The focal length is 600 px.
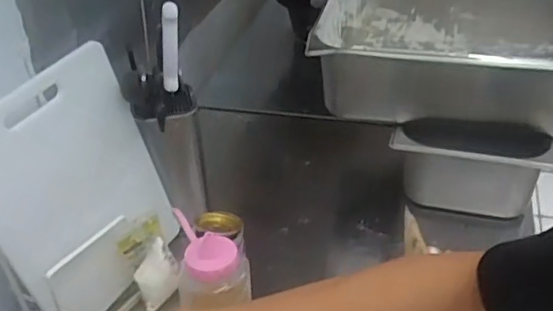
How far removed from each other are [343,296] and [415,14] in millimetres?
824

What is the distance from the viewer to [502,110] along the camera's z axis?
3.095 feet

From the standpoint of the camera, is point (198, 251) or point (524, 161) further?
point (524, 161)

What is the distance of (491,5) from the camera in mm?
1142

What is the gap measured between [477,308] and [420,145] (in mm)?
530

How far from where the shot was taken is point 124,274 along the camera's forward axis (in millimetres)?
886

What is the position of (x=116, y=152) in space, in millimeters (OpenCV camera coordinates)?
(-225, -4, 858)

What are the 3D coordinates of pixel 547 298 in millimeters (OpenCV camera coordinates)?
(175, 92, 381)

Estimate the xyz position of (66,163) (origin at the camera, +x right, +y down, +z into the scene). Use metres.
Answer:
(-0.275, 0.011, 0.800)

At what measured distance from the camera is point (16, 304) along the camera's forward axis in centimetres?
84.9

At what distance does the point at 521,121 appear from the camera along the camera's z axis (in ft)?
3.124

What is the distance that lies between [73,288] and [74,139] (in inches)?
8.44

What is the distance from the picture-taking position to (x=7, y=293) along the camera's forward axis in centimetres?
84.1

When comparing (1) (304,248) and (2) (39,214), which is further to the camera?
(1) (304,248)

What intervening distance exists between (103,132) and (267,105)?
0.756 meters

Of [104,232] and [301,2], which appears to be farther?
[301,2]

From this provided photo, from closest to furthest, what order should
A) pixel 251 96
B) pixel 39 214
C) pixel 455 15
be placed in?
pixel 39 214 → pixel 455 15 → pixel 251 96

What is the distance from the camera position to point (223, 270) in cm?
66.3

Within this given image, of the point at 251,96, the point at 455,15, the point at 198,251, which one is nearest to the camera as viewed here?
the point at 198,251

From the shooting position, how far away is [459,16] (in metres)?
1.144

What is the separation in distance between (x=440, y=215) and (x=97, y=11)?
2.908 ft

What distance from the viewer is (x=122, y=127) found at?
857 mm

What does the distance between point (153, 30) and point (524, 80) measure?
566 millimetres
